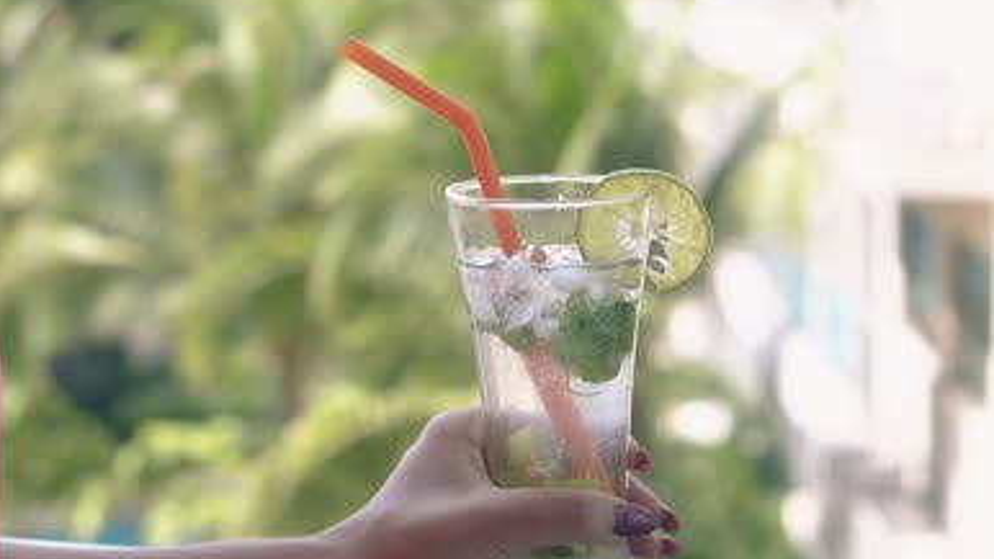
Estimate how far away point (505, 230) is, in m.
1.11
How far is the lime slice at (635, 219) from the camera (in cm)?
117.3
